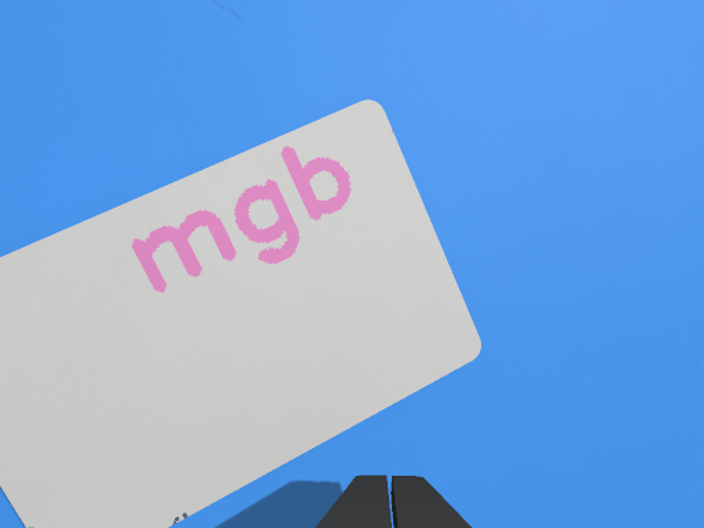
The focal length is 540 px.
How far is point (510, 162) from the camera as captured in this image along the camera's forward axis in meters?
0.107

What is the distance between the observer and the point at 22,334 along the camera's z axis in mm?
88

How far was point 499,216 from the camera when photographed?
10.7cm

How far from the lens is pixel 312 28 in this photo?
9.6 centimetres

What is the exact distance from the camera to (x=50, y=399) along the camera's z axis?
0.090 m

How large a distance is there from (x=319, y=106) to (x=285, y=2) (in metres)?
0.019

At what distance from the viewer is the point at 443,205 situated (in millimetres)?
104

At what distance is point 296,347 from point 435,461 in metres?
0.037

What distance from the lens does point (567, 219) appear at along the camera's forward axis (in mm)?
111

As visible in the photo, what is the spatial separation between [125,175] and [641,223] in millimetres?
102

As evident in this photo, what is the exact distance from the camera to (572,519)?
0.117 meters

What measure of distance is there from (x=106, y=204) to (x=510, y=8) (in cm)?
8.2

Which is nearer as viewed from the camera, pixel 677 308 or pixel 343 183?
pixel 343 183

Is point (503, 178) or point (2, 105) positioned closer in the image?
point (2, 105)

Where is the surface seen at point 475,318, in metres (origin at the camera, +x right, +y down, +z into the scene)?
(0.024, 0.011, 0.108)

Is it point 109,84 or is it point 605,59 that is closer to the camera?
point 109,84

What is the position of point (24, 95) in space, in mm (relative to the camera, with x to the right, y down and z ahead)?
(-52, -27, 86)
